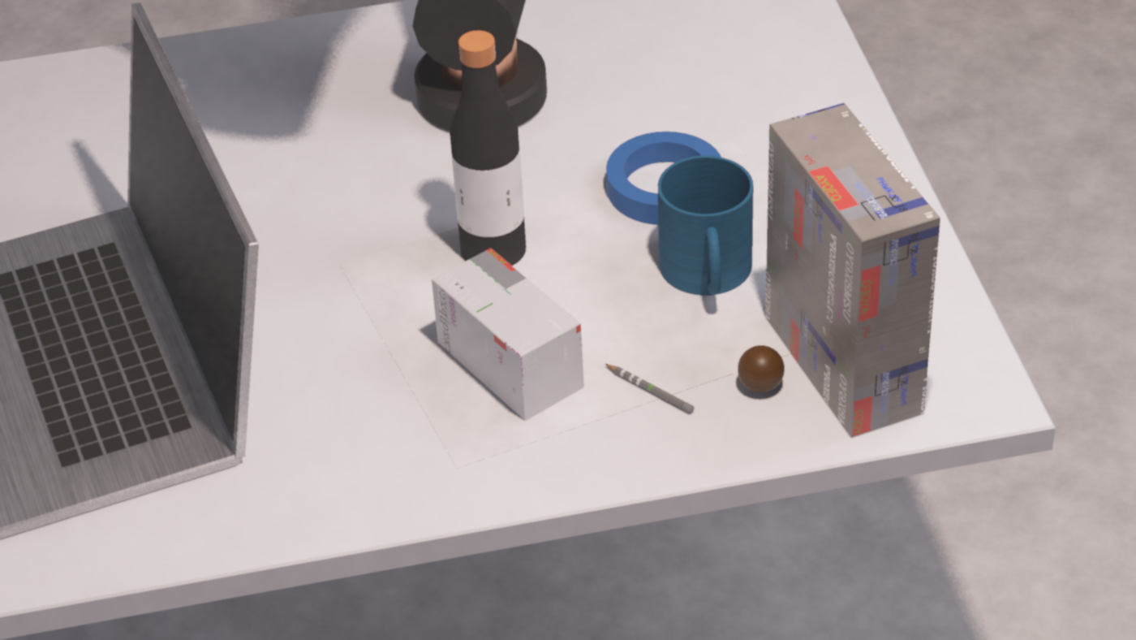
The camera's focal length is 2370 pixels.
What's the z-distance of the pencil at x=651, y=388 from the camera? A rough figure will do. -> ~2.0 m
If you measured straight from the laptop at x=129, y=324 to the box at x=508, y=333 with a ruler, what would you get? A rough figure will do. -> ~0.4 m
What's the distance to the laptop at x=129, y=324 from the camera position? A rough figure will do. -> ~2.1 m
